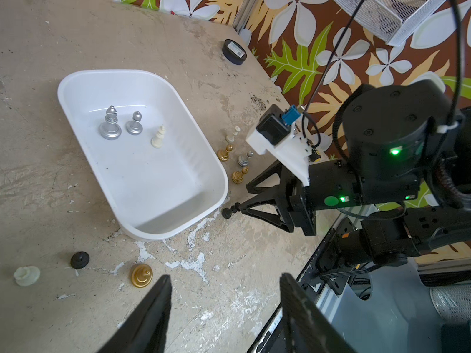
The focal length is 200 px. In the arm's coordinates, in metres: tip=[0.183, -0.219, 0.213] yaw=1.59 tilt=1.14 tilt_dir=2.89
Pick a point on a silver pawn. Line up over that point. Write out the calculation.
Silver pawn: at (133, 125)
Where the gripper would land: (146, 305)
Gap right in the picture ≈ -0.076 m
Gap up in the picture ≈ 0.237 m
Picture right, in the arm's axes = (cos(yaw), sin(yaw)) = (cos(1.59), sin(1.59)) = (-0.019, 1.000)
Picture up, in the arm's axes = (-sin(yaw), cos(yaw)) = (-1.000, -0.019)
Move = gap right × picture right + gap up × picture up = -0.076 × (-0.019, 1.000) + 0.237 × (-1.000, -0.019) = (-0.236, -0.081) m
Target = tip + move = (0.183, -0.219) + (-0.236, -0.081) = (-0.053, -0.300) m
Length of the move = √((-0.236)² + (-0.081)²) = 0.250 m
Lined up already (within 0.02 m)? 0.250 ≥ 0.02, so no
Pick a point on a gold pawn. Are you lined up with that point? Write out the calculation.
Gold pawn: at (237, 178)
Where the gripper would land: (146, 305)
Gap right in the picture ≈ 0.128 m
Gap up in the picture ≈ 0.205 m
Picture right, in the arm's axes = (cos(yaw), sin(yaw)) = (cos(1.59), sin(1.59)) = (-0.019, 1.000)
Picture up, in the arm's axes = (-sin(yaw), cos(yaw)) = (-1.000, -0.019)
Move = gap right × picture right + gap up × picture up = 0.128 × (-0.019, 1.000) + 0.205 × (-1.000, -0.019) = (-0.207, 0.124) m
Target = tip + move = (0.183, -0.219) + (-0.207, 0.124) = (-0.024, -0.095) m
Length of the move = √((-0.207)² + 0.124²) = 0.241 m
Lined up (within 0.02 m)? 0.241 ≥ 0.02, so no
